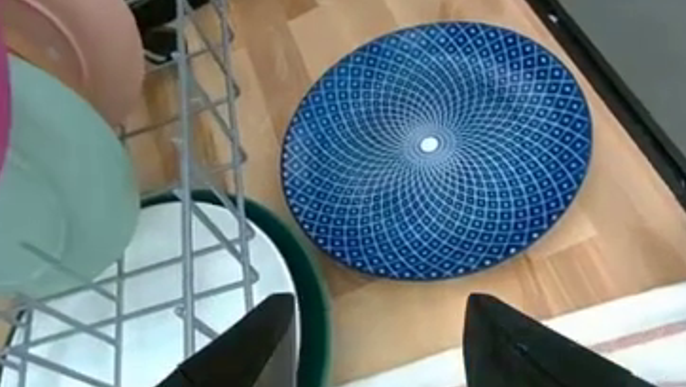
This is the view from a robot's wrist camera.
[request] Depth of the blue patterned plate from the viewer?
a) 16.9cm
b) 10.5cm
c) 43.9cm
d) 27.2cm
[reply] c
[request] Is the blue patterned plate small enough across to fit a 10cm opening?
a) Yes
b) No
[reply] b
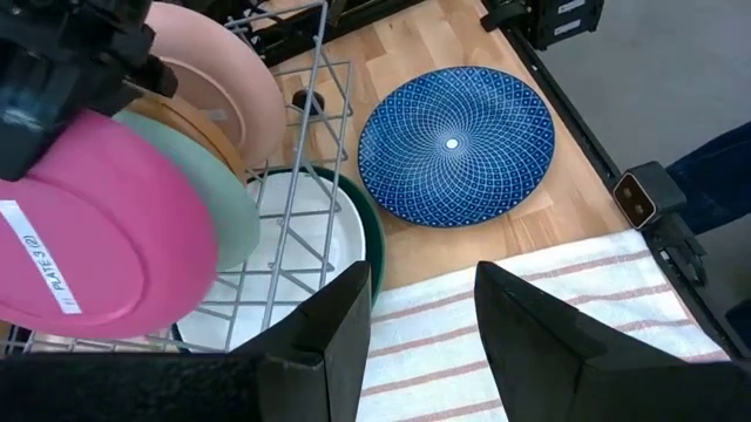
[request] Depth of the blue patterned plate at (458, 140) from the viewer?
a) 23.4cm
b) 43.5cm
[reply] b
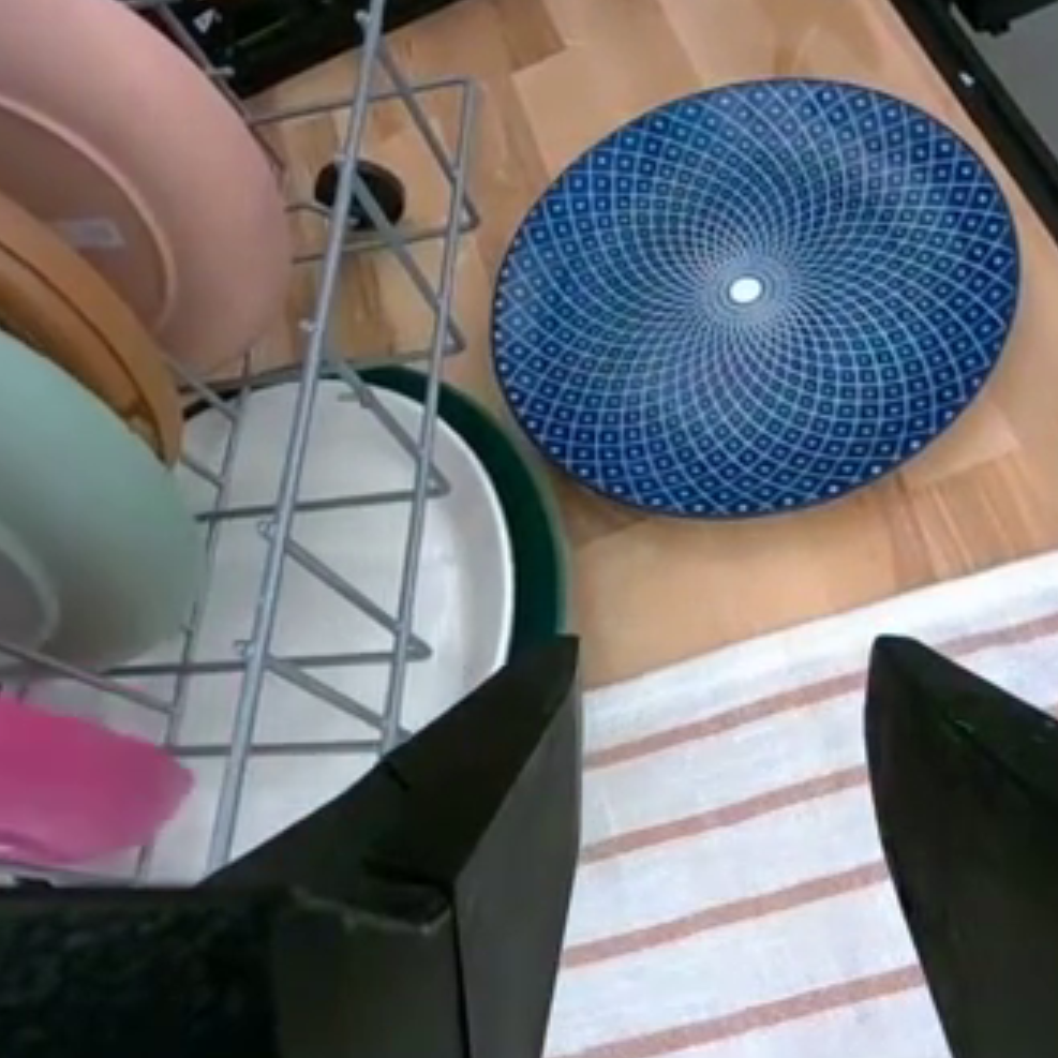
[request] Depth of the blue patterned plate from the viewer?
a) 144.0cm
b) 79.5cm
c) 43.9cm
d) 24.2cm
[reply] c
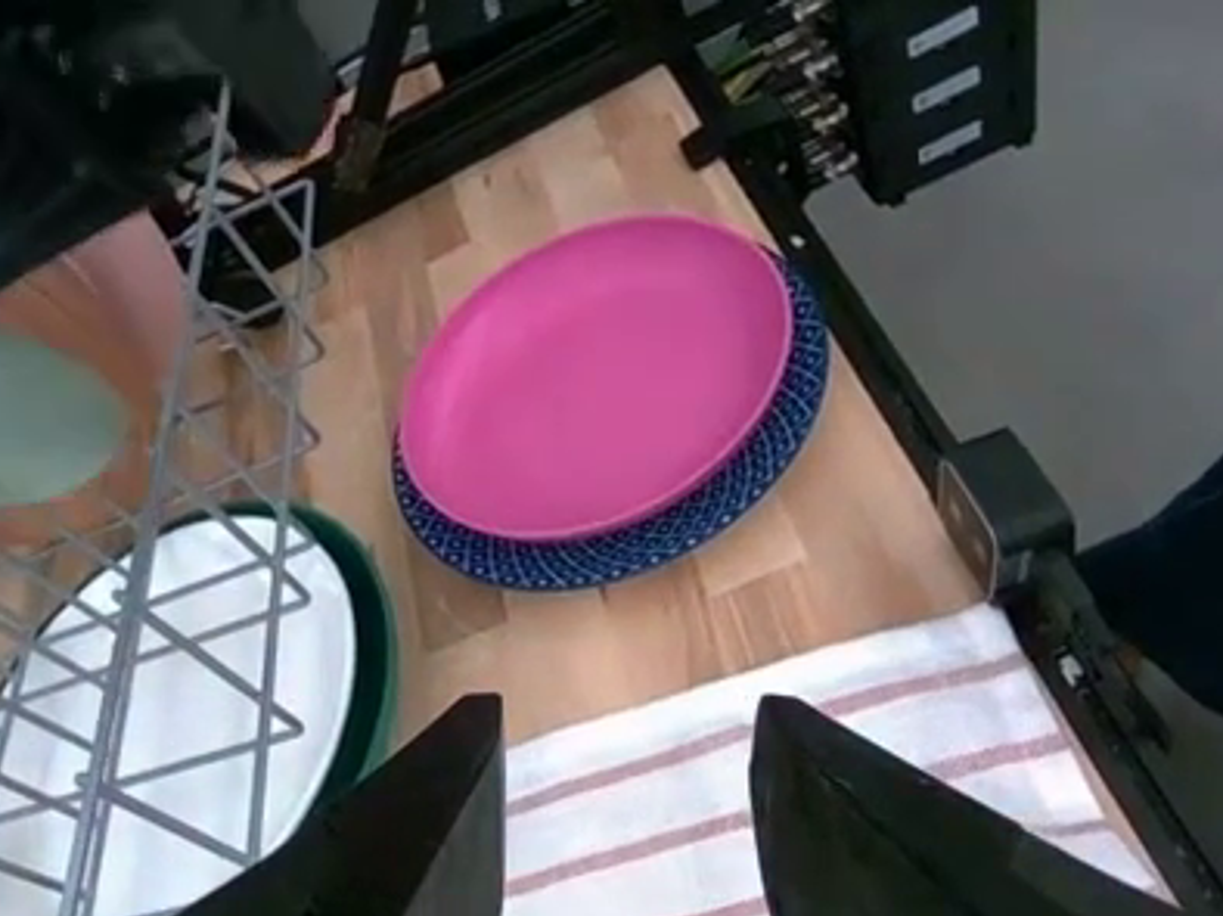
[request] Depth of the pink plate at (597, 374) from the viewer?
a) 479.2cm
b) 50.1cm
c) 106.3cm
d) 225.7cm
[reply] b
